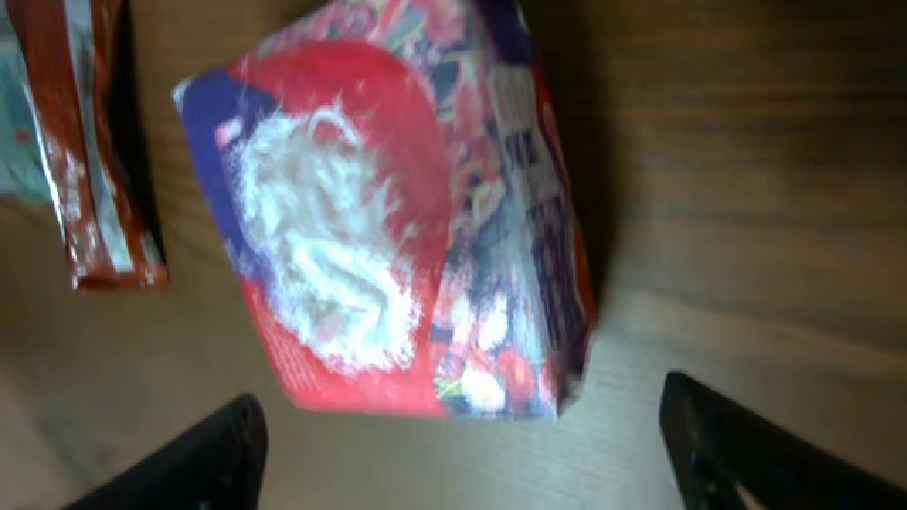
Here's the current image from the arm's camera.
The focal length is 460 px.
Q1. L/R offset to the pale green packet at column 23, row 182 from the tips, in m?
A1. left 0.233

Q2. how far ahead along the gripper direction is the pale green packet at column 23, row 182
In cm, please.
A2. 16.8

